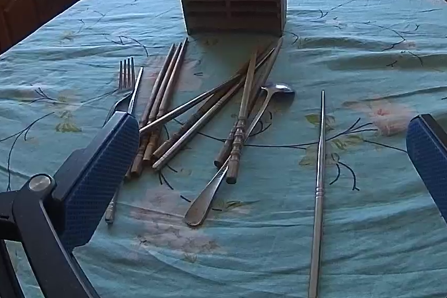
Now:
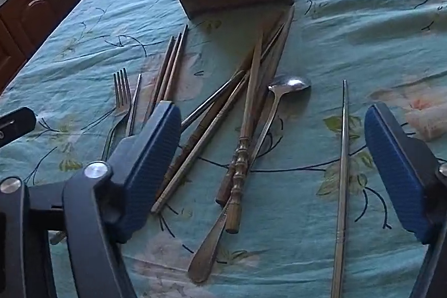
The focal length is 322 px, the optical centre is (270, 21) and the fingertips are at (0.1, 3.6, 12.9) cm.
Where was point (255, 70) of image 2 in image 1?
[250, 75]
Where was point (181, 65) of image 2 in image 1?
[181, 66]
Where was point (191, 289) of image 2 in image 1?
[186, 231]
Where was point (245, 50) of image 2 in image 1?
[241, 62]
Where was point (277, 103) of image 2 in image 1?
[268, 100]
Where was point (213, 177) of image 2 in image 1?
[211, 147]
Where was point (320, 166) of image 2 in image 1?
[301, 145]
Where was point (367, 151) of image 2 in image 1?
[339, 139]
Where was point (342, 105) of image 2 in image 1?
[321, 107]
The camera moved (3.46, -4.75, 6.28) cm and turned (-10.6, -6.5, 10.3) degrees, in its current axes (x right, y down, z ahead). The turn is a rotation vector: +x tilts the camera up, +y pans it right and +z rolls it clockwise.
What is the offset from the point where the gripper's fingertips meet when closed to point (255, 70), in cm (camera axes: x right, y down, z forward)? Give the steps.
Match in image 1: (250, 75)
Lens distortion: small
Without the rotation = (250, 75) rotated by (10.6, 6.5, -10.3) degrees = (291, 15)
Disparity in y = 15 − 70 = -55 px
Pixels from centre = 15 − 21 = -6 px
Depth = (focal length × move down − pixels from centre × move ahead) ÷ disparity = (322 × (-4.75) − (-6) × 6.28) ÷ (-55) = (-1529.5 − (-37.68)) ÷ (-55) = -1491.82 ÷ (-55) = 27.1 cm
Right of the camera = (x − centre x) × depth ÷ focal length = (255 − 270) × 27.1 ÷ 322 = -1.3 cm
Down from the camera = (y − centre y) × depth ÷ focal length = (70 − 21) × 27.1 ÷ 322 = 4.1 cm
From the fingertips = (right, down, depth) − fingertips = (-1.3, 4.1, 27.1) − (0.1, 3.6, 12.9) = (-1.4, 0.5, 14.2) cm
Between the fingers? no
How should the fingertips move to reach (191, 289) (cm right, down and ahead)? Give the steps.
Match in image 1: (186, 231)
Lens distortion: too large to triangulate
Depth ≈ 13.2 cm
Right of the camera ≈ -4.5 cm
Down from the camera ≈ 15.4 cm
From the fingertips = (right, down, depth) − fingertips = (-4.5, 15.4, 13.2) − (0.1, 3.6, 12.9) = (-4.6, 11.8, 0.3) cm
Between the fingers? no
